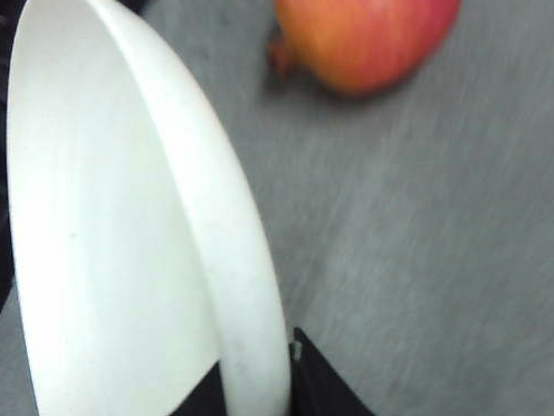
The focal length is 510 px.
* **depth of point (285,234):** 25.3 centimeters
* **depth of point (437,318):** 22.2 centimeters
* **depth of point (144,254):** 18.4 centimeters
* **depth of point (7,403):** 28.5 centimeters
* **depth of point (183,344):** 16.9 centimeters
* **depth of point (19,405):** 28.2 centimeters
